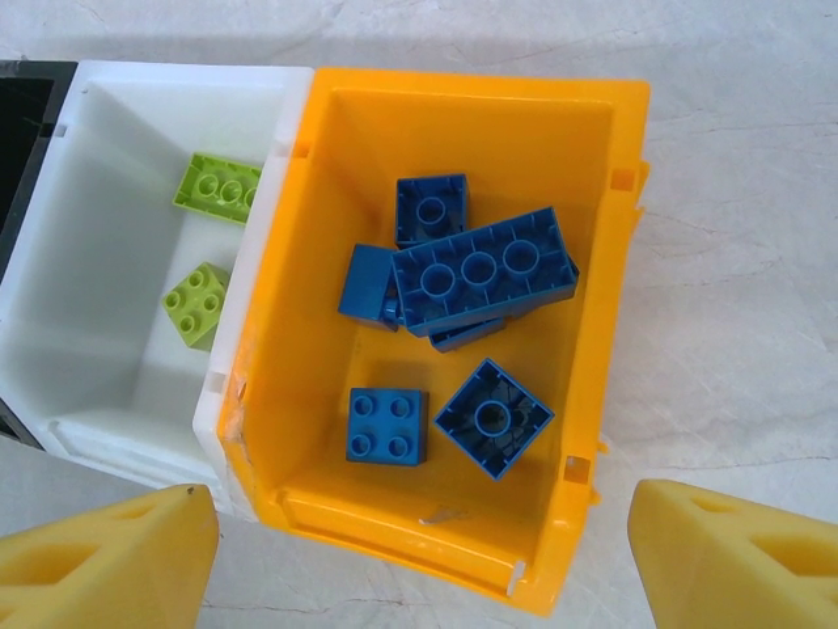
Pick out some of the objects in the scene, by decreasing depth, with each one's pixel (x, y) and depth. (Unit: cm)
- green toy brick: [218, 188]; 27.5 cm
- green toy brick: [194, 305]; 25.8 cm
- white plastic bin: [92, 363]; 25.3 cm
- blue toy brick: [428, 209]; 23.2 cm
- blue toy brick: [368, 296]; 21.8 cm
- blue toy brick: [385, 426]; 21.8 cm
- blue toy brick: [451, 340]; 21.5 cm
- orange plastic bin: [521, 144]; 19.8 cm
- blue toy brick: [515, 266]; 19.5 cm
- blue toy brick: [491, 417]; 19.0 cm

